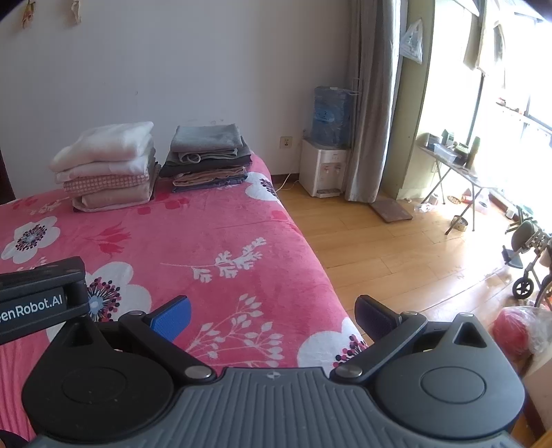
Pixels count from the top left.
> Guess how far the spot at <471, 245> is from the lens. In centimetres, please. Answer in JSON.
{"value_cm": 143.2}
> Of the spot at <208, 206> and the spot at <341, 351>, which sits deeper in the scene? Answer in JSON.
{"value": "spot at <208, 206>"}
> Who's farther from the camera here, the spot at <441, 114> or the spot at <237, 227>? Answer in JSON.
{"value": "spot at <441, 114>"}
